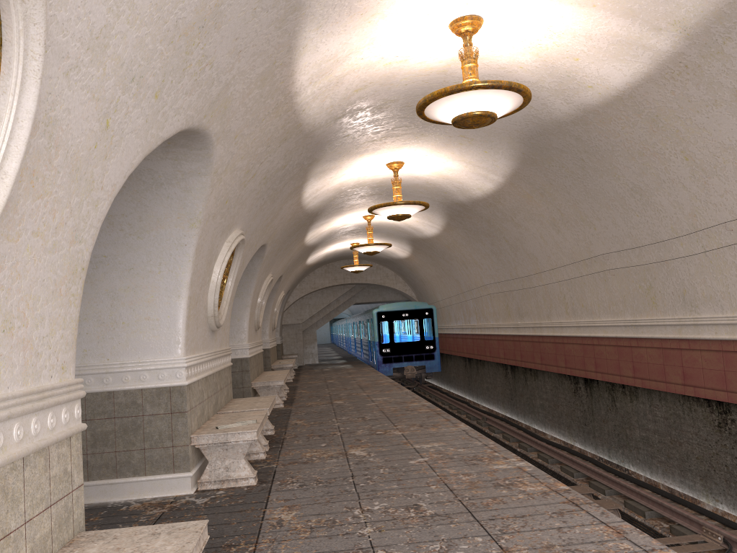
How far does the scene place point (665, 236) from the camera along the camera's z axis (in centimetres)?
755

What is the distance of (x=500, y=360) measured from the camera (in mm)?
15137

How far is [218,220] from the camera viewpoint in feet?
20.8

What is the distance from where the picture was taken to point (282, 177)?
796 centimetres

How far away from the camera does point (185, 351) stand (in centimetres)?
594

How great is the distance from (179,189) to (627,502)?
6.30 meters

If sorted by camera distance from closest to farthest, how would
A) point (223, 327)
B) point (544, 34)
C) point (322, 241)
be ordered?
point (544, 34), point (223, 327), point (322, 241)

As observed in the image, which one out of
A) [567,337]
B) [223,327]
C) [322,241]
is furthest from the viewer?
[322,241]

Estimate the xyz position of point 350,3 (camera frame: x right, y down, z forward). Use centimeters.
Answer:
(-13, -200, 469)

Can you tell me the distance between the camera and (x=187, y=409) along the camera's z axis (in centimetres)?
585

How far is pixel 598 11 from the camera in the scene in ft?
17.5

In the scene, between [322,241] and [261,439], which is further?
[322,241]

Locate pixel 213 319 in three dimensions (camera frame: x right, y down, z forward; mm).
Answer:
(-1743, 477, 7174)

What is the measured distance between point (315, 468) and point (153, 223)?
288 centimetres

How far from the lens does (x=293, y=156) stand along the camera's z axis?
7521mm

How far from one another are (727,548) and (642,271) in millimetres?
3506

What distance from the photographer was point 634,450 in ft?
30.3

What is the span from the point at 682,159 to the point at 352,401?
737 centimetres

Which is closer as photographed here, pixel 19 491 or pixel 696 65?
pixel 19 491

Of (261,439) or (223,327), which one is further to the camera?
(223,327)

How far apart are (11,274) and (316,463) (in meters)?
4.72

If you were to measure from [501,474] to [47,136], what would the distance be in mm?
4604

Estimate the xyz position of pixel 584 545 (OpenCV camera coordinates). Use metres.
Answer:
(1.28, 1.60, 3.80)
